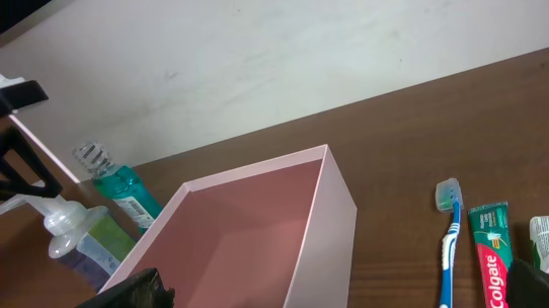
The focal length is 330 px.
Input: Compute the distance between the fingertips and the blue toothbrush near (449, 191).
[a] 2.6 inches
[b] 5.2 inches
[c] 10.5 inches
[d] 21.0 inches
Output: [c] 10.5 inches
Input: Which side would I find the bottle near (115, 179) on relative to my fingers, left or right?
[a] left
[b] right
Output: [a] left
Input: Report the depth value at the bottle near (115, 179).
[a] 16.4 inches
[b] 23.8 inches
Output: [a] 16.4 inches
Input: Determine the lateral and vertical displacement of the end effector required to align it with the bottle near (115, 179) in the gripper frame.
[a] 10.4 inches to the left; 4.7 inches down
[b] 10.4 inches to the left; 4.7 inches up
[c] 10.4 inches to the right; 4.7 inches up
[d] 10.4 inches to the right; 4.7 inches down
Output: [a] 10.4 inches to the left; 4.7 inches down
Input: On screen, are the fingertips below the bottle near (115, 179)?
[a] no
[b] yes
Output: [b] yes
